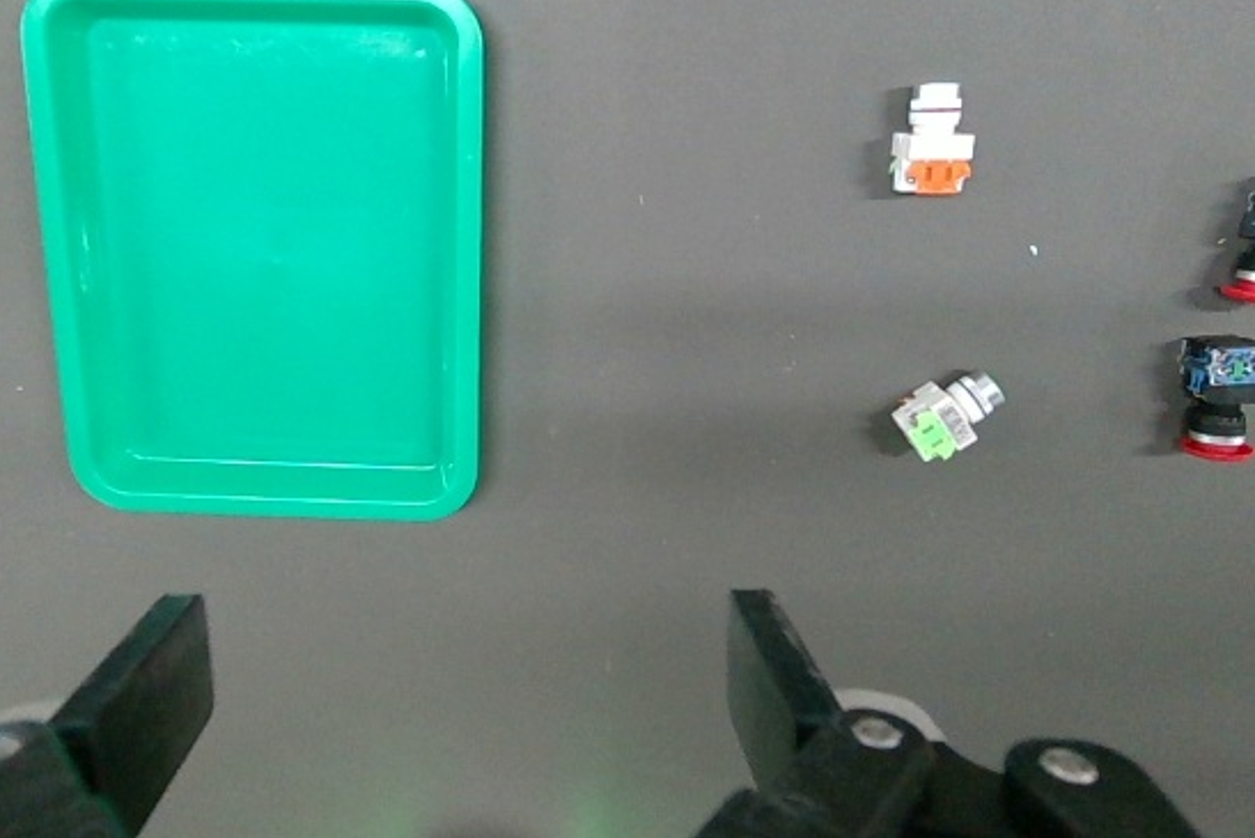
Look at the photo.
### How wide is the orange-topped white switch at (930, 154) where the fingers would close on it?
About 4.4 centimeters.

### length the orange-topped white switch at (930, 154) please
About 6.3 centimeters.

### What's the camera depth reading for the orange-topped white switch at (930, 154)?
About 51.3 centimeters.

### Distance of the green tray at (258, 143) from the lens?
About 54.3 centimeters.

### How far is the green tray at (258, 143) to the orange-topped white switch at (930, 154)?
About 40.0 centimeters.

